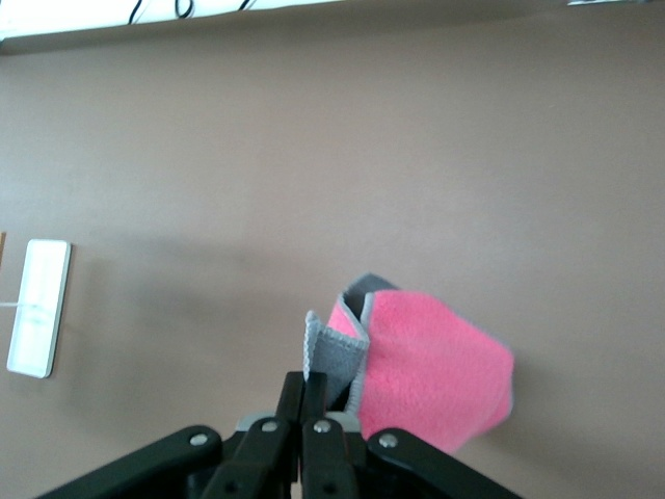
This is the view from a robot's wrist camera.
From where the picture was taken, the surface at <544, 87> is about 18.7 in away.
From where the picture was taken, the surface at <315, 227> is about 22.1 in away.
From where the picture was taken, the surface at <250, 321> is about 22.7 in away.
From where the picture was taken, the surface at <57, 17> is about 33.6 in away.
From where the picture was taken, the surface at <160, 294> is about 25.5 in away.
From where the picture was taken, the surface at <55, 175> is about 31.1 in away.
